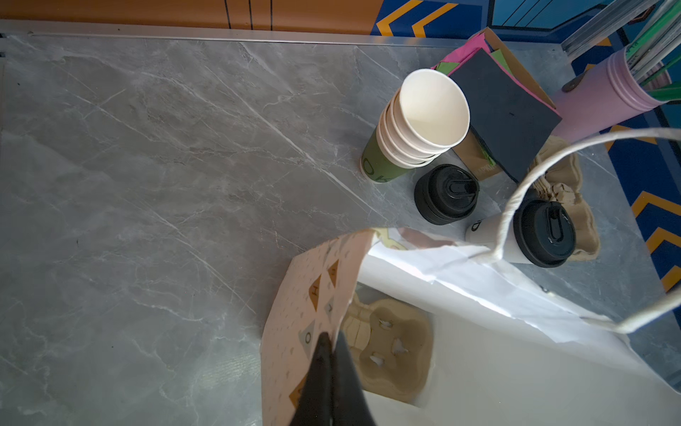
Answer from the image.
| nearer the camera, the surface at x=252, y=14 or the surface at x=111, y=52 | the surface at x=111, y=52 |
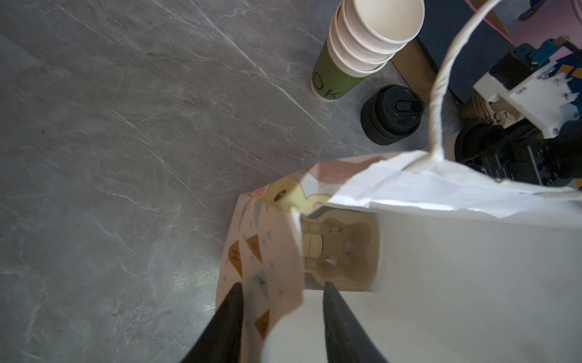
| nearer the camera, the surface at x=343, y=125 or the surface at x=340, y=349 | the surface at x=340, y=349 |
